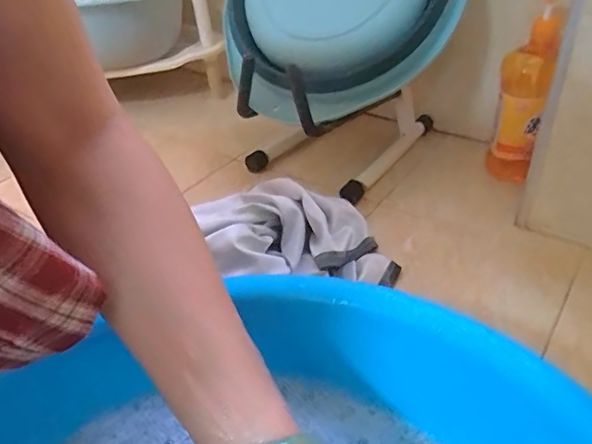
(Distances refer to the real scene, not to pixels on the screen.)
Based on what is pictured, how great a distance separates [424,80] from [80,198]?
0.755 m

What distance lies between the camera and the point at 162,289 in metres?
0.285

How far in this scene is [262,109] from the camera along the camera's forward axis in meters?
0.762

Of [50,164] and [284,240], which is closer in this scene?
[50,164]

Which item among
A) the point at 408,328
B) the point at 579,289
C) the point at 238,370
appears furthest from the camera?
the point at 579,289

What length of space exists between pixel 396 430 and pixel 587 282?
1.230ft

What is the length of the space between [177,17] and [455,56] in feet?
1.915

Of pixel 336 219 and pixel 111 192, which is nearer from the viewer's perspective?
pixel 111 192

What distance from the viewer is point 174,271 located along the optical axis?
11.36 inches

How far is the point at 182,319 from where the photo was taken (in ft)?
0.926

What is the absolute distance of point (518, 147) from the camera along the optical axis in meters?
0.749

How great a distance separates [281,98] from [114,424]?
1.654 feet

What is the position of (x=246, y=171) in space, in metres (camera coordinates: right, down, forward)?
(-0.086, -0.089, 0.904)

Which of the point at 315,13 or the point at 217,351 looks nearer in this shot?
the point at 217,351

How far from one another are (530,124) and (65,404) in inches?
27.07

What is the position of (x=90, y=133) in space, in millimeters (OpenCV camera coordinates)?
(-111, -47, 287)

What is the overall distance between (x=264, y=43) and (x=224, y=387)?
60.7 cm

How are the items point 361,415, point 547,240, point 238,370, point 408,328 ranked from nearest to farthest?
point 238,370, point 408,328, point 361,415, point 547,240

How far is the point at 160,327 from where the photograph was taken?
28.1cm

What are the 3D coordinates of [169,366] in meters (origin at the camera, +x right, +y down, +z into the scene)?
(-0.071, 0.082, 0.279)

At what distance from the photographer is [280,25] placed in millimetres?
768

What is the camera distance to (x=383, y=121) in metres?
0.914

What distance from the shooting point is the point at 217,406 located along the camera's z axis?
0.271 meters
